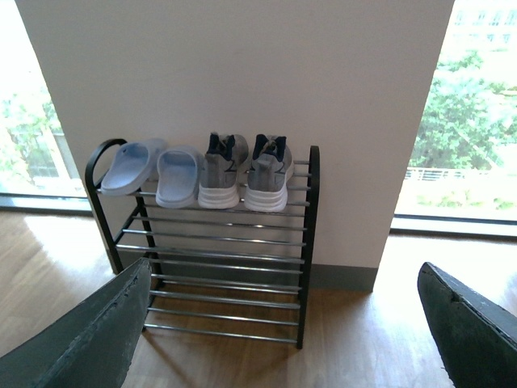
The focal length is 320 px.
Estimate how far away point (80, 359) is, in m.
0.066
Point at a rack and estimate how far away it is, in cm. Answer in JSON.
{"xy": [221, 299], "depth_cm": 100.9}
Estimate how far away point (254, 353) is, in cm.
89.0
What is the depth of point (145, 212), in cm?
85.7
